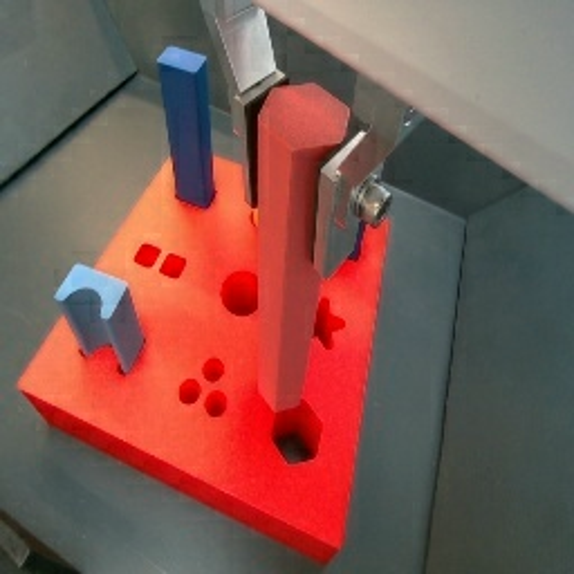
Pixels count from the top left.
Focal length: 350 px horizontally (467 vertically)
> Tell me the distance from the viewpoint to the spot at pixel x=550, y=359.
264 mm.
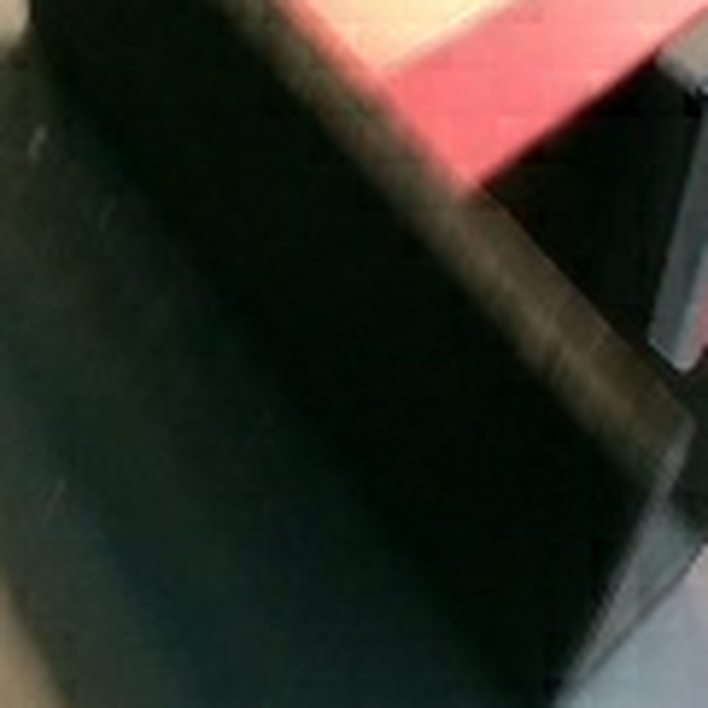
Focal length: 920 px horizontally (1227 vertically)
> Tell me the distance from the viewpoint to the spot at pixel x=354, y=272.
101 mm.
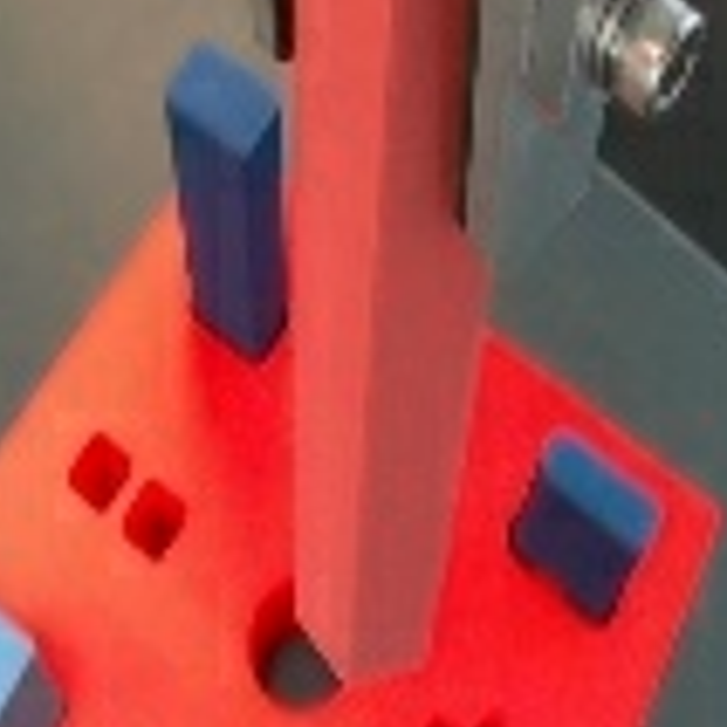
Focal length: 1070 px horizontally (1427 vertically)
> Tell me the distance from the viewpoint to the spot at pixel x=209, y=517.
385 mm.
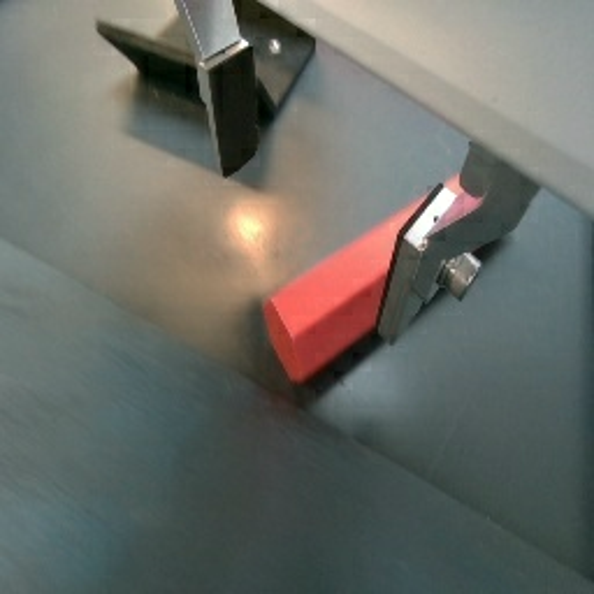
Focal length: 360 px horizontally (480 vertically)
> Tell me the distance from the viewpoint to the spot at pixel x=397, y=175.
231 mm.
